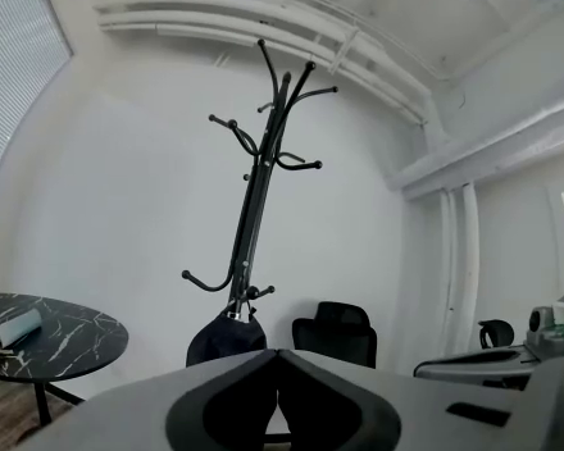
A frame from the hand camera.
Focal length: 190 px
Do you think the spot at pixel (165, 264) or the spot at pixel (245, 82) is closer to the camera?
the spot at pixel (165, 264)
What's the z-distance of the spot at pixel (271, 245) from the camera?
approx. 110.0 centimeters
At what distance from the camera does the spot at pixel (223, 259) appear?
approx. 100.4 centimeters
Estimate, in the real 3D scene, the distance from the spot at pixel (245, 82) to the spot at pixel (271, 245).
approx. 129.5 centimeters
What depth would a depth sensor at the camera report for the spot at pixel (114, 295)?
approx. 77.9 centimeters
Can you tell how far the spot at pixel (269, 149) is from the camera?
approx. 47.2 centimeters
